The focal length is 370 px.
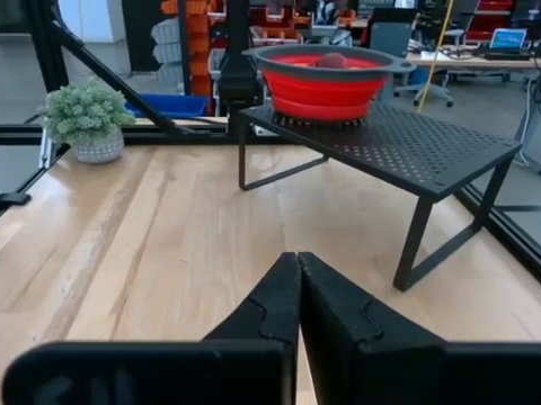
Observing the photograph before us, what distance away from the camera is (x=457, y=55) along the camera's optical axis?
237.7 centimetres

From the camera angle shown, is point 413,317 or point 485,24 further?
point 485,24

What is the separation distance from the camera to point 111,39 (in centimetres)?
499.8

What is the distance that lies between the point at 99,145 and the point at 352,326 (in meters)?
0.681

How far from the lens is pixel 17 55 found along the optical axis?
499.3 cm

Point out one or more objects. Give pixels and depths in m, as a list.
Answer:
- bowl (324,73): 0.432 m
- black perforated stand (392,142): 0.460 m

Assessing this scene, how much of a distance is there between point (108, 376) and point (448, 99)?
15.067 feet

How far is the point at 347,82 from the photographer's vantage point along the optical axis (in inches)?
17.50

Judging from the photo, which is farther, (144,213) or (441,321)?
(144,213)

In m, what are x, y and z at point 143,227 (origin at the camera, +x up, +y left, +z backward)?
(-0.036, 0.182, -0.516)

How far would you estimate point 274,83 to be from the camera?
48.4 cm

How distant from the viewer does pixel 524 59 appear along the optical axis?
2.345m

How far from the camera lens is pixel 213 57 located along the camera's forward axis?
241.6cm

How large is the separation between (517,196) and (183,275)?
2630mm

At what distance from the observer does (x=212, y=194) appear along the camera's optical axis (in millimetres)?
604

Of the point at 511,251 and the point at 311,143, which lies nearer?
the point at 311,143

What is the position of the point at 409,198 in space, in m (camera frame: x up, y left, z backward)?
(0.007, -0.231, -0.613)

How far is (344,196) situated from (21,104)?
376.3cm
